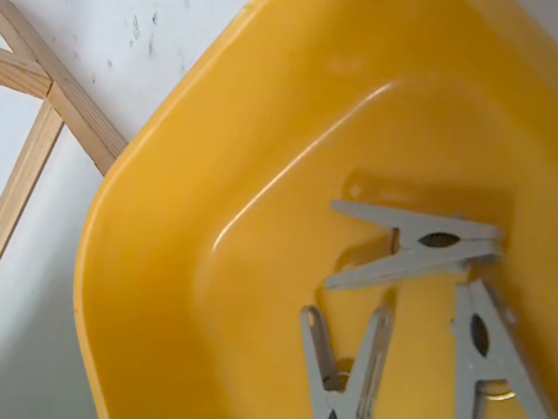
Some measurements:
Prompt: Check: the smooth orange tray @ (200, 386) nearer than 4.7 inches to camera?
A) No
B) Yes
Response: A)

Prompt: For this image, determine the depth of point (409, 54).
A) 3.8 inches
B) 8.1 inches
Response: B)

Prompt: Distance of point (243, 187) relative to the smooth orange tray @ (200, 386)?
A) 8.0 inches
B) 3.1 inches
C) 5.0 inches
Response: B)

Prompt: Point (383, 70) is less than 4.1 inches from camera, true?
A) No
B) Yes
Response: A)

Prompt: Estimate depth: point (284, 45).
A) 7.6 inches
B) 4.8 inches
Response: A)

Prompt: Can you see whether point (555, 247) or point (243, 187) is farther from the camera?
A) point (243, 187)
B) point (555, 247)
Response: A)

